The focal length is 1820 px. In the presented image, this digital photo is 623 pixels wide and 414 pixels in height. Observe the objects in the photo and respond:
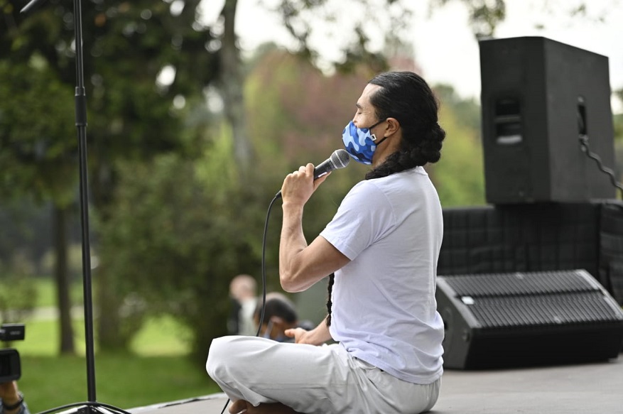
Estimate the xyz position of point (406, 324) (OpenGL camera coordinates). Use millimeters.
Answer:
(277, -344, -5305)

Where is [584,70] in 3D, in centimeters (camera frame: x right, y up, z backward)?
(157, 78, -1047)

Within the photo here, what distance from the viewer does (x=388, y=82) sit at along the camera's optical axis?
18.2ft

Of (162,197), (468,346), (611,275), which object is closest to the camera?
(468,346)

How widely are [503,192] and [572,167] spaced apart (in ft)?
1.52

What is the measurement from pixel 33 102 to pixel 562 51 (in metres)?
14.2

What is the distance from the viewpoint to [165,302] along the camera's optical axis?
2444 centimetres

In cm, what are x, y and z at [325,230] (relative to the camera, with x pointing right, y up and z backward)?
(4, -7, -526)

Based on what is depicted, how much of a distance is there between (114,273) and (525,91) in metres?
15.9

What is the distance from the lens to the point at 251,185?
24781mm

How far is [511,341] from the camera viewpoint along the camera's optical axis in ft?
27.9

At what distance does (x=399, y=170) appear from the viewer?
17.7 feet

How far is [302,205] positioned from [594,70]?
5637mm

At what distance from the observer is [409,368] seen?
5.31 m

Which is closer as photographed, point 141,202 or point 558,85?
point 558,85

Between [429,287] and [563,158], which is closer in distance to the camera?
[429,287]

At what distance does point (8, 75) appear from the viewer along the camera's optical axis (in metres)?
23.2

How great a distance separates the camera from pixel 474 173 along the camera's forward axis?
62594 millimetres

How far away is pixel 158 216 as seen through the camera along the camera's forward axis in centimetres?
2464

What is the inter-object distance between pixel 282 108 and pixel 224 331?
39992 mm

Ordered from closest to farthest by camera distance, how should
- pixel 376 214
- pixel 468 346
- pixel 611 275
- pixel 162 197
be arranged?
pixel 376 214 → pixel 468 346 → pixel 611 275 → pixel 162 197

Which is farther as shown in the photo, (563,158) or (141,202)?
(141,202)

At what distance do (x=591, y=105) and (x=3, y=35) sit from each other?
47.0ft
